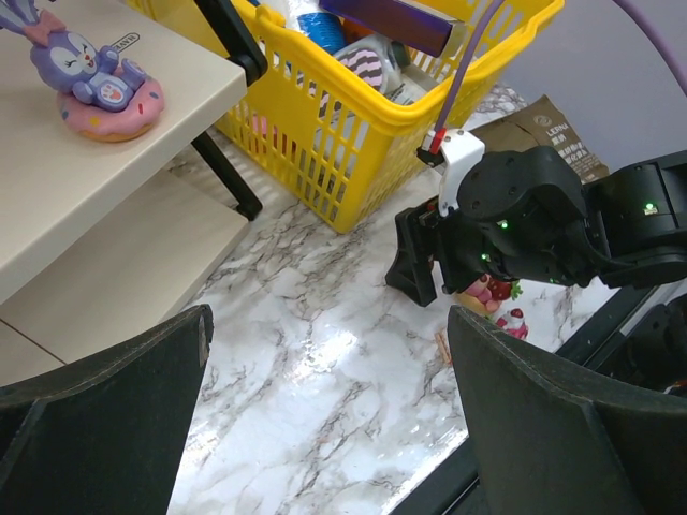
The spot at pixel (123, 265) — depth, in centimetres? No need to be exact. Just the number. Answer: 44
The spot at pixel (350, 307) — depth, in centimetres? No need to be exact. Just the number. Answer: 50
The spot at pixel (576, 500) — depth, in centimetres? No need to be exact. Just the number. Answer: 7
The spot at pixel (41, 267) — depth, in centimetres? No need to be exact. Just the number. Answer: 23
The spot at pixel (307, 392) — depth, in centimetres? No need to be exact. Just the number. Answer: 44
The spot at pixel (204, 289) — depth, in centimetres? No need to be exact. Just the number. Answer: 47
